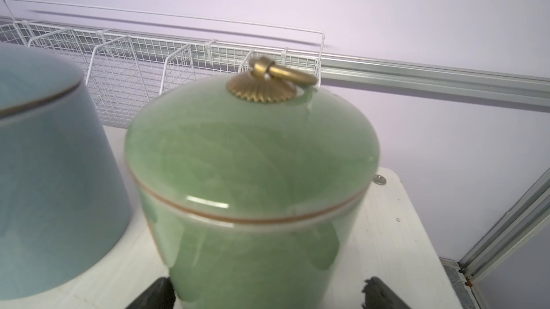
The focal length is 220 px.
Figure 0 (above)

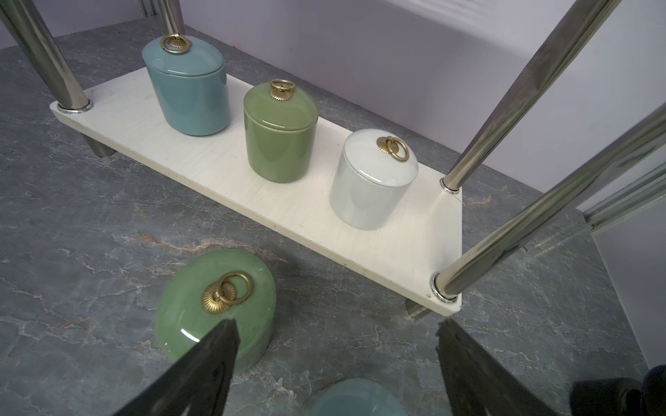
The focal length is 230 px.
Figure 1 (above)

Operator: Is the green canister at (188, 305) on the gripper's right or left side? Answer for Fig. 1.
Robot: Left.
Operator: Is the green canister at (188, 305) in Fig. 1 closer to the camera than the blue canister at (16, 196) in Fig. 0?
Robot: No.
